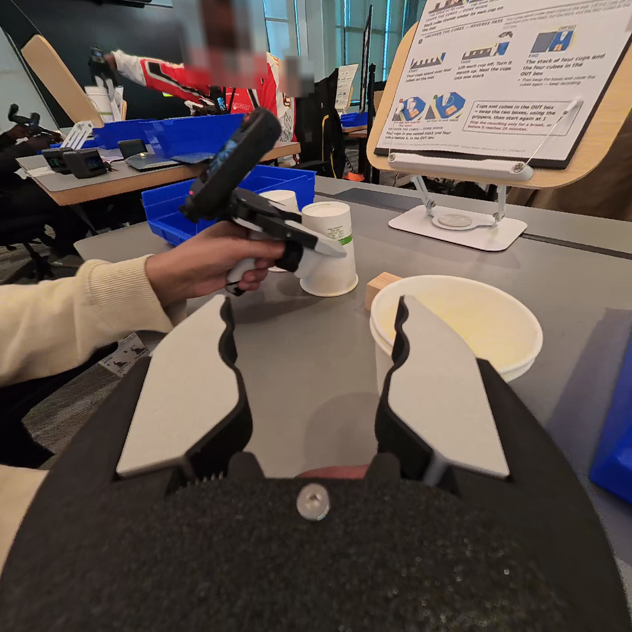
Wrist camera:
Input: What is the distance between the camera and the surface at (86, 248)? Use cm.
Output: 59.0 cm.
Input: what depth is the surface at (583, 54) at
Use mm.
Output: 324 mm.
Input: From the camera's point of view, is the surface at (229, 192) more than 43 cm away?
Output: No.
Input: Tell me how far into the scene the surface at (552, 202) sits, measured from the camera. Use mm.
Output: 1191 mm.
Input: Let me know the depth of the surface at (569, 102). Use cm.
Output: 33.4 cm.
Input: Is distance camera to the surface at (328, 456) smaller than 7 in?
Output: No.
